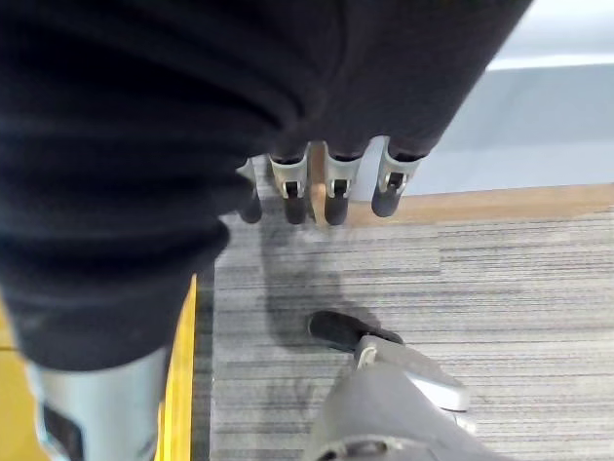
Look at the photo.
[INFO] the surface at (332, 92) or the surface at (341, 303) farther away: The surface at (341, 303).
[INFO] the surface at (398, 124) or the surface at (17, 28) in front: The surface at (17, 28).
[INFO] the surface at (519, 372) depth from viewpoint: 22.2 inches.
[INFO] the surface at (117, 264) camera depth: 2.3 inches.
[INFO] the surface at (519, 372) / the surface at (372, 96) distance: 26.3 inches.
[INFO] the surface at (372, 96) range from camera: 3.3 inches.
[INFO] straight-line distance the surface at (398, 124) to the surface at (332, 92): 1.1 inches.
